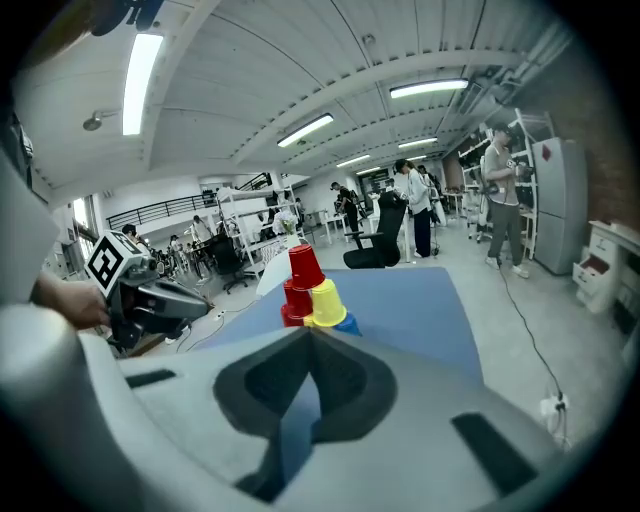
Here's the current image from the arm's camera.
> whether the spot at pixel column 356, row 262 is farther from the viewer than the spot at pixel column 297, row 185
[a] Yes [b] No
b
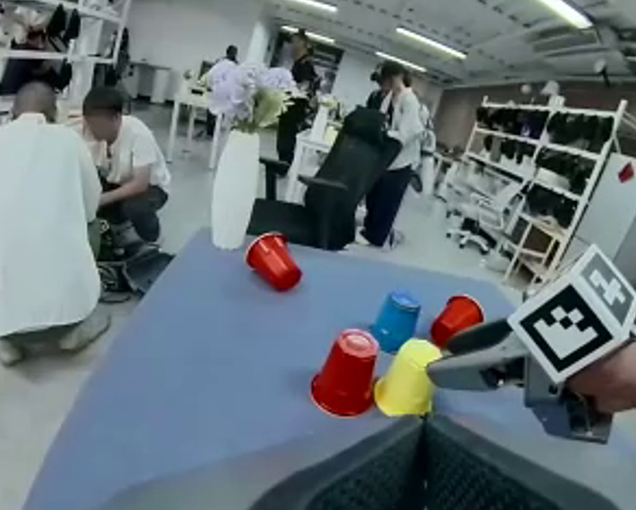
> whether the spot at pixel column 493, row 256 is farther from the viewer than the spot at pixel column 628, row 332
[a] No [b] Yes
b
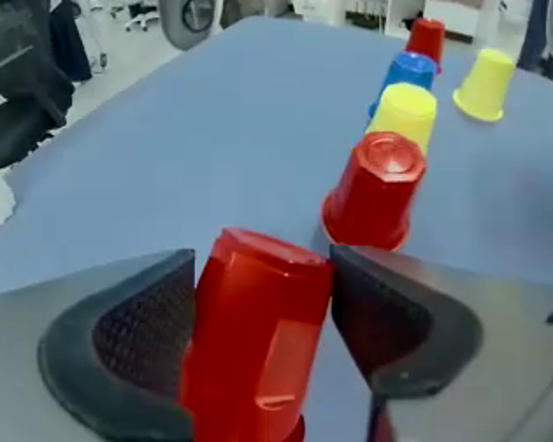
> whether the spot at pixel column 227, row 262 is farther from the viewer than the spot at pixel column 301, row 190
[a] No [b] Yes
a
